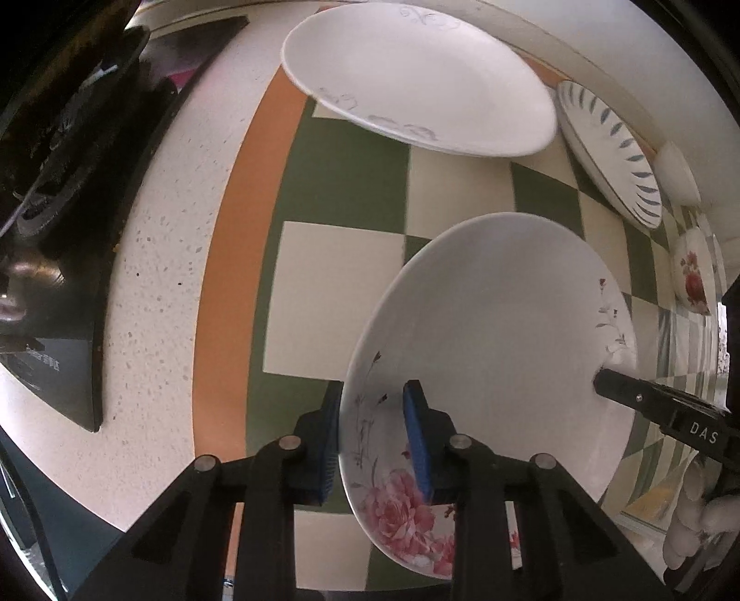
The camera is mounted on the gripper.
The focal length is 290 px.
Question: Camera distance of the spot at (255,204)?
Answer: 14.0 cm.

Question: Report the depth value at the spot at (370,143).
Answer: 15.2 cm.

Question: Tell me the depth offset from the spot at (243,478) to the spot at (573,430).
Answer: 7.2 cm.

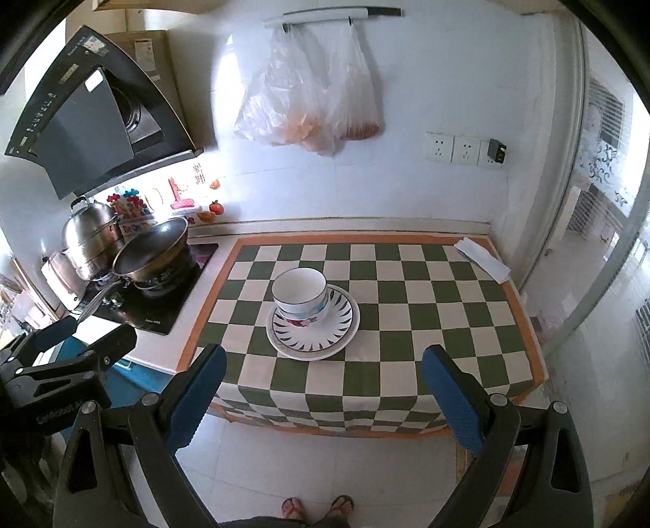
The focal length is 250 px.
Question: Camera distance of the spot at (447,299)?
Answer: 58.5 cm.

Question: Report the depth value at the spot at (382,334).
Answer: 54.3 cm.

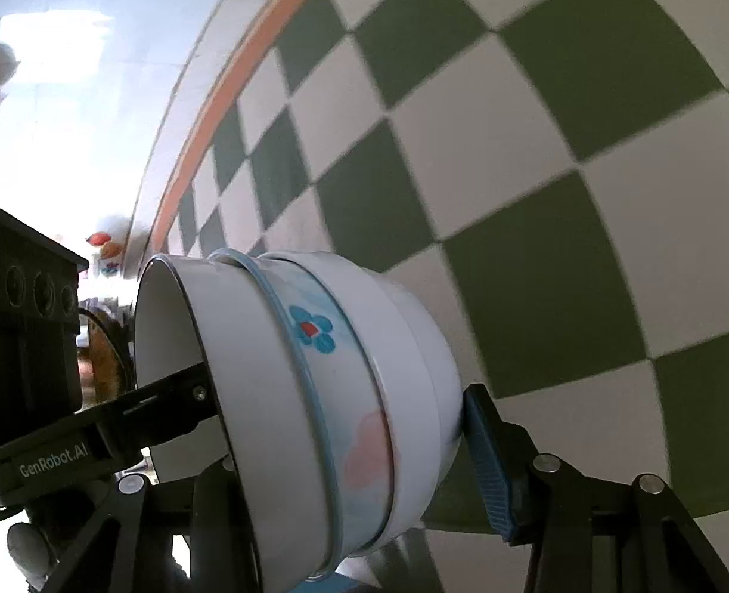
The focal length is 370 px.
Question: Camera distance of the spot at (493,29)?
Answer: 13.0 cm.

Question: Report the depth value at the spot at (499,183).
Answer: 14.2 cm.

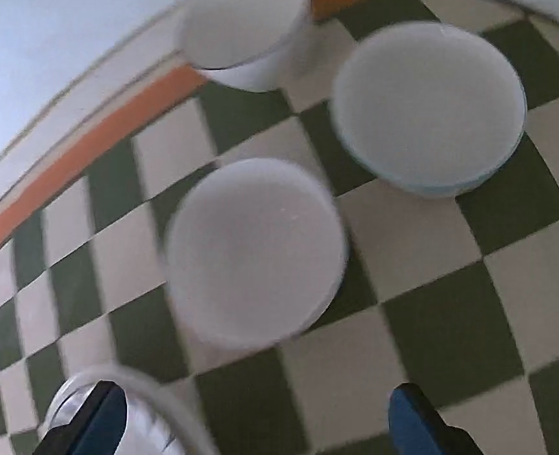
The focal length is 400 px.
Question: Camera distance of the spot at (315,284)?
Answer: 23.8 cm.

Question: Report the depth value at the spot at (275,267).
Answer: 25.5 cm.

